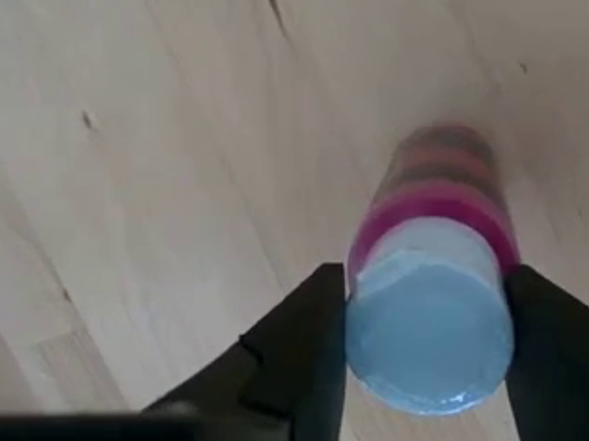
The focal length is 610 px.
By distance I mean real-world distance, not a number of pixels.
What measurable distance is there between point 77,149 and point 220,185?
6.1 cm

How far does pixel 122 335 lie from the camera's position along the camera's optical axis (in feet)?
0.841

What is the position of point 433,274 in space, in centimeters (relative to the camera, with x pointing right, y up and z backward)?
(2.1, -0.8, -8.9)

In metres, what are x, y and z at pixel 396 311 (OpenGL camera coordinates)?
(0.016, -0.014, -0.091)

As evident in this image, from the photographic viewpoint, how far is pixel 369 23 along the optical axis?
17.8 cm

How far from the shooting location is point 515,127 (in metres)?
0.170

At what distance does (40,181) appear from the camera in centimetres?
24.9

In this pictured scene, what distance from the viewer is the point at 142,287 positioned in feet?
0.802

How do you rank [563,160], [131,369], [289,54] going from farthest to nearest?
[131,369]
[289,54]
[563,160]

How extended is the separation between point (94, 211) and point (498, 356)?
0.188 metres

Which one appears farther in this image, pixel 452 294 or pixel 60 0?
pixel 60 0

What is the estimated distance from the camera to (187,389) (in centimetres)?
6.7

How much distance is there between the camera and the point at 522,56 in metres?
0.163

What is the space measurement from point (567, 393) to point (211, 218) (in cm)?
16.4

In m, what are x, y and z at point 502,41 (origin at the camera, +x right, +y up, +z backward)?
(0.059, 0.051, -0.164)

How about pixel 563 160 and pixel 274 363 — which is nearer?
pixel 274 363

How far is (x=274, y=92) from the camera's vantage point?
0.197m

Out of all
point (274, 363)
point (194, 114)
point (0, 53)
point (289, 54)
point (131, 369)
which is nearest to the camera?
point (274, 363)

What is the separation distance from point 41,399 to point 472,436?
19.1 cm

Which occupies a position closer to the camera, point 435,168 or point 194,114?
point 435,168

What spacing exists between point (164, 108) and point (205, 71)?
22 mm

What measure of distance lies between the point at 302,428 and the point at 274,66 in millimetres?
147

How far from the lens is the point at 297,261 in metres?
0.213
